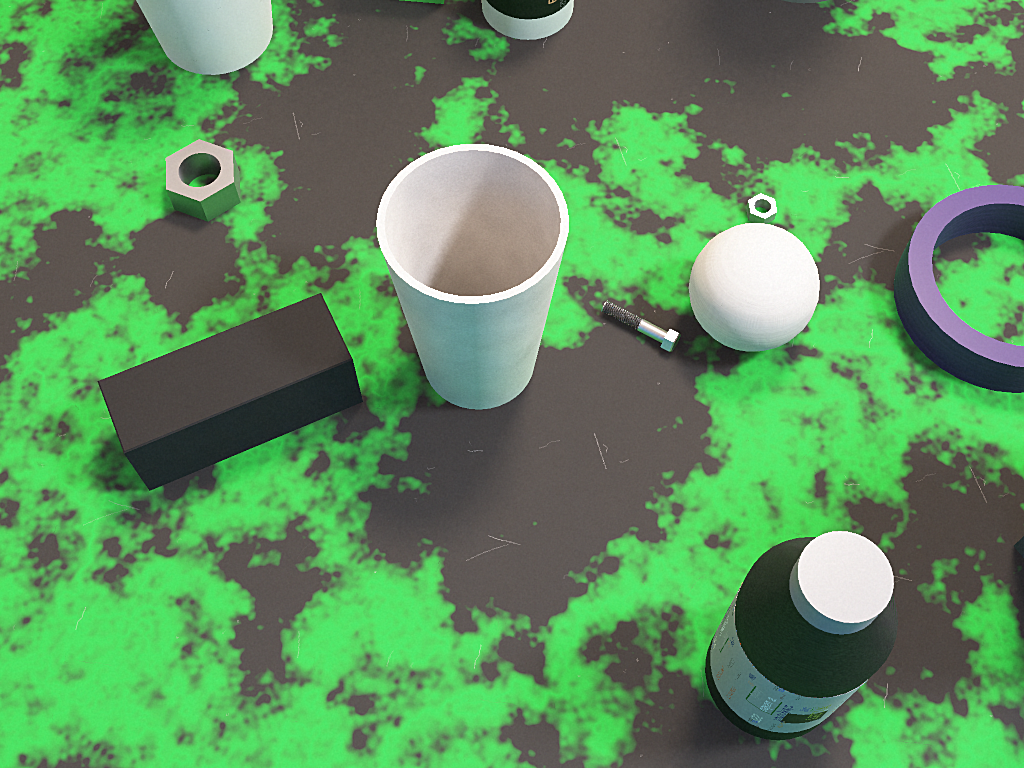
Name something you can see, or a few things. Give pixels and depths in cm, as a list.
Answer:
- bottle (802, 634): 39.9 cm
- cup (473, 250): 53.0 cm

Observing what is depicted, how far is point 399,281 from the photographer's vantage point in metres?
0.46

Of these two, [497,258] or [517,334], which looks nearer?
[517,334]

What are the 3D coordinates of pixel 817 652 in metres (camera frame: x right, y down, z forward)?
(0.099, 0.087, 0.400)

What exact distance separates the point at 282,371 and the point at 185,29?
0.20m

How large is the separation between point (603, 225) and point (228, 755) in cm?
29.3

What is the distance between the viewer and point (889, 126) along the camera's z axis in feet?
2.04

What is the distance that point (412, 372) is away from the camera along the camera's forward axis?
1.833 feet

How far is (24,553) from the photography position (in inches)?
20.45

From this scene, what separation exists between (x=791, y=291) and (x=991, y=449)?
0.12 metres

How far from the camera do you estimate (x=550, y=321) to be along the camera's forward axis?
57.1 centimetres

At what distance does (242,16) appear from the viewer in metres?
0.61

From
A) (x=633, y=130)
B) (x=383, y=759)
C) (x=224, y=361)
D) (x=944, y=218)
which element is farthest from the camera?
(x=633, y=130)

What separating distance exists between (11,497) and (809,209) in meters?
0.39

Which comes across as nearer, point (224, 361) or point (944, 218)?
point (224, 361)

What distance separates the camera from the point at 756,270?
0.52 m

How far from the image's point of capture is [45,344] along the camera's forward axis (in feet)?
1.85

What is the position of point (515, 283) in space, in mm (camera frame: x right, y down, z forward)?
(2, -44, 540)
